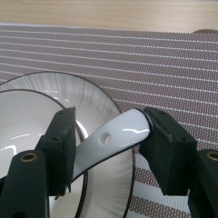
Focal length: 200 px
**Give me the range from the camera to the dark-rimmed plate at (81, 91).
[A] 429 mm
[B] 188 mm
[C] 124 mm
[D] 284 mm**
B

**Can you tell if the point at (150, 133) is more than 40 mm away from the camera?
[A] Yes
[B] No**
A

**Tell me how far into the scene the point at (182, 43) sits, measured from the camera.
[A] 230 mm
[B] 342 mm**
A

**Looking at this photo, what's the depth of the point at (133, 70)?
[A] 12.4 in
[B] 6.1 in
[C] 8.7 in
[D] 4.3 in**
C

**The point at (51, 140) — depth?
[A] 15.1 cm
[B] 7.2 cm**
B

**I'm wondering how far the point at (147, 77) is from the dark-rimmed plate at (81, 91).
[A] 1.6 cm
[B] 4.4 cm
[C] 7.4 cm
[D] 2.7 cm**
C

